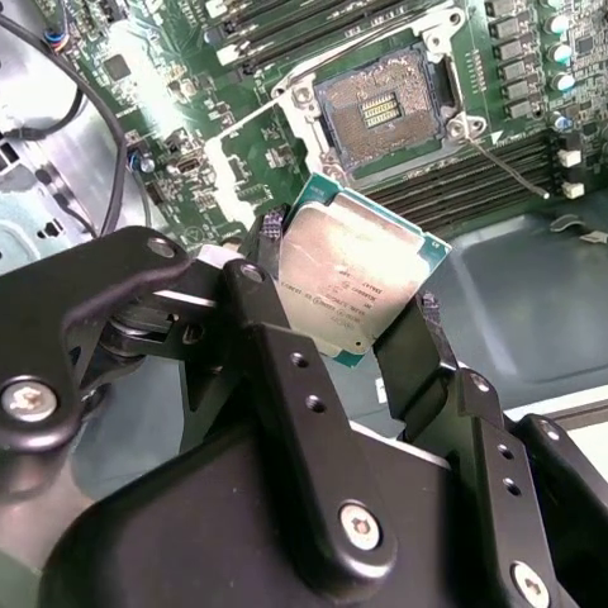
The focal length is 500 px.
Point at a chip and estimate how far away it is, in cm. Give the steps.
Pixel: (360, 272)
Edge pixels: (282, 239), (403, 308)
Span in the image = √((403 - 282)² + (308 - 239)²) = 139 px
True span ≈ 4.3 cm
Distance from the camera = focal length × true span / span in the image = 500 × 4.3 / 139 = 15.5 cm
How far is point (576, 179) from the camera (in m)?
0.275
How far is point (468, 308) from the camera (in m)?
0.264
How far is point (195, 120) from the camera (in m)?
0.276
